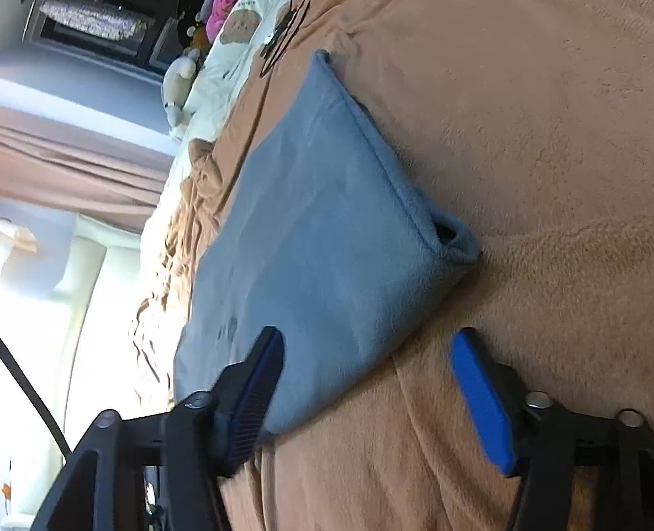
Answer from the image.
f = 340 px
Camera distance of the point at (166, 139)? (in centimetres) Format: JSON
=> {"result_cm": 173.5}
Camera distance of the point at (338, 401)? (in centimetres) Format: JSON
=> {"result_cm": 19.0}
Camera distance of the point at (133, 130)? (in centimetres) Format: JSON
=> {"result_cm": 165.2}
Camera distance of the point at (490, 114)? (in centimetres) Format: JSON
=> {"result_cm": 15.0}
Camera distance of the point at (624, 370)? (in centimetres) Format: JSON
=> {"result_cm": 7.1}
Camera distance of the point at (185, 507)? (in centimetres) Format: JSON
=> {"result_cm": 4.7}
